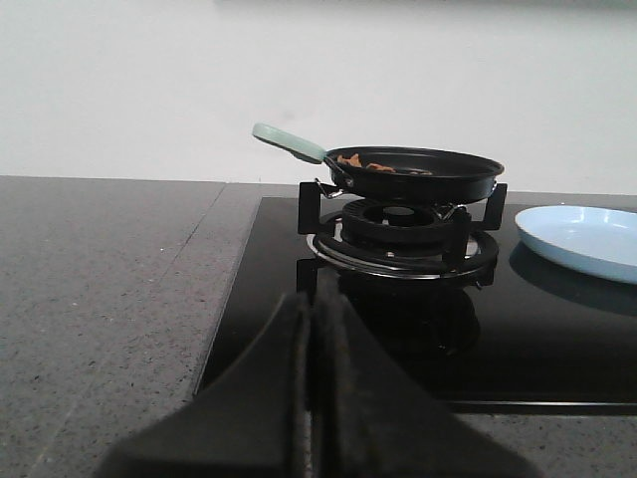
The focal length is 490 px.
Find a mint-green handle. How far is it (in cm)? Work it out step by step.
Location: (287, 142)
Endpoints: (254, 126), (324, 159)
Size in pixels = √((324 - 254)² + (159 - 126)²) = 77 px
Physical size ≈ 6.3 cm
Distance = focal length · physical size / size in pixels = 490 · 6.3 / 77 = 40.1 cm
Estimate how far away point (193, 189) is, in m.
0.689
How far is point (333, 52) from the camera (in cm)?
68.2
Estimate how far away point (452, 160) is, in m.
0.515
